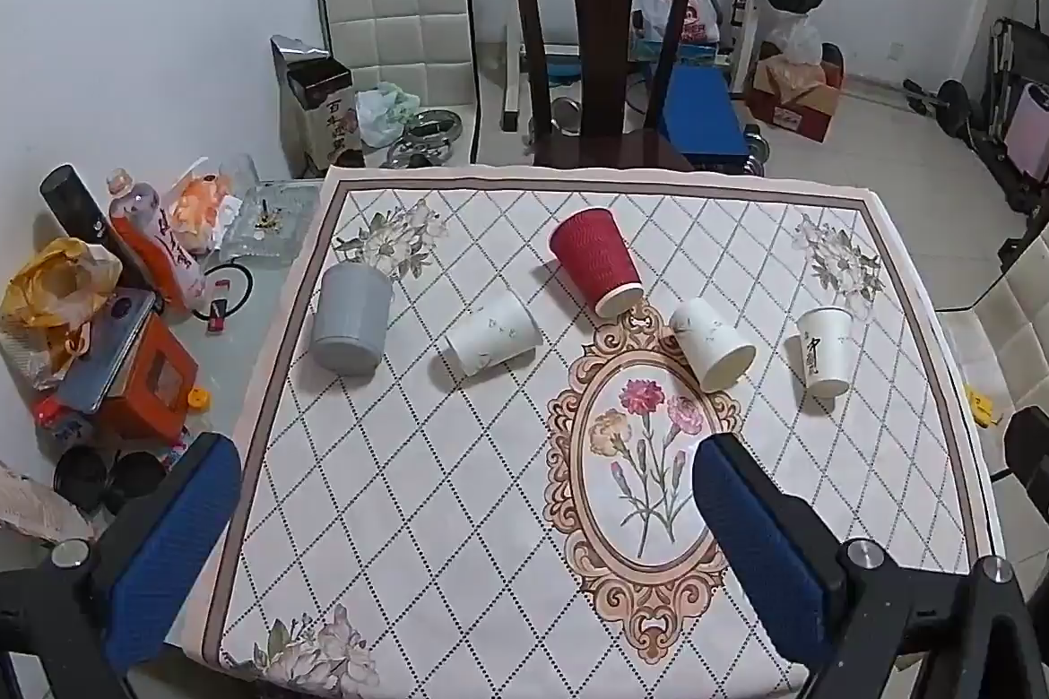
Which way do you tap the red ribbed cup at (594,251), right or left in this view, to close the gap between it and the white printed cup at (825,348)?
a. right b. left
a
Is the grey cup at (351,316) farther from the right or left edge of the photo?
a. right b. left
a
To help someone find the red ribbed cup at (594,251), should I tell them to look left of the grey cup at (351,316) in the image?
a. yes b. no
b
